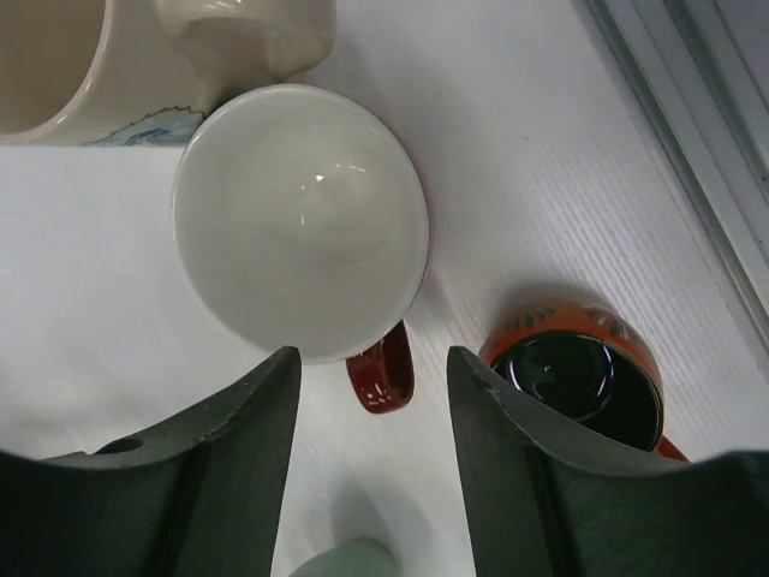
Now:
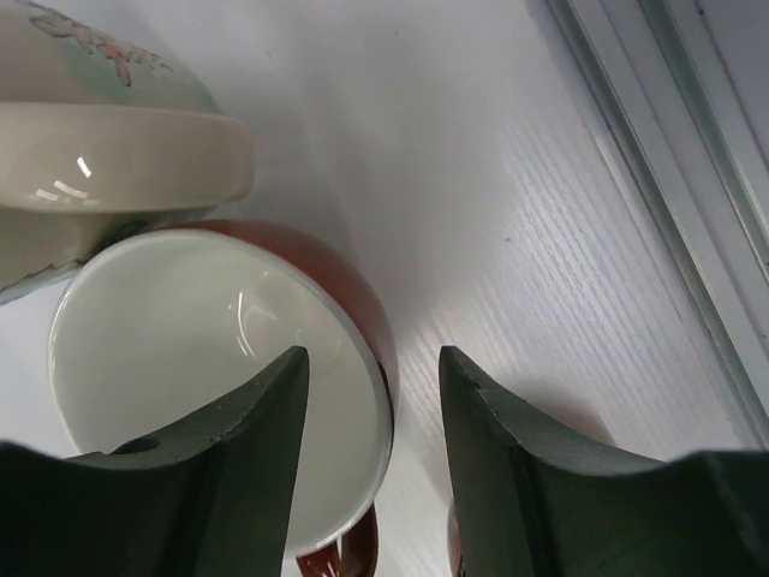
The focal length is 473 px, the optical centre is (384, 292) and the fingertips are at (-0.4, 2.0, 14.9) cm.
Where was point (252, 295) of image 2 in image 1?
[322, 180]
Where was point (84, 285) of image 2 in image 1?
[203, 133]
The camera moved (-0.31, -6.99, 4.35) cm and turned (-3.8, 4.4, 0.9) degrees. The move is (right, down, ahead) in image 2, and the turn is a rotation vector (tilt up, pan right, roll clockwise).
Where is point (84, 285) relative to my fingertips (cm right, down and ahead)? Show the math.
In image 1: (203, 133)
Lens distortion: small
Corrected for the turn = (203, 133) rotated by (3.8, -4.4, -0.9) degrees = (152, 94)
Parallax in y = 94 - 285 = -191 px
Pixels from centre = 94 - 292 = -198 px
Depth = (focal length × move down - pixels from centre × move ahead) / parallax = (473 × (-6.99) - (-198) × 4.35) / (-191) = (-3306.27 - (-861.3)) / (-191) = -2444.97 / (-191) = 12.8 cm
Right of the camera = (x - centre x) × depth / focal length = (84 - 384) × 12.8 / 473 = -8.1 cm
Down from the camera = (y - centre y) × depth / focal length = (285 - 292) × 12.8 / 473 = -0.2 cm
From the fingertips = (right, down, depth) - fingertips = (-8.1, -0.2, 12.8) - (-0.4, 2.0, 14.9) = (-7.7, -2.2, -2.1) cm
Would closing now pinch that exact spot? no
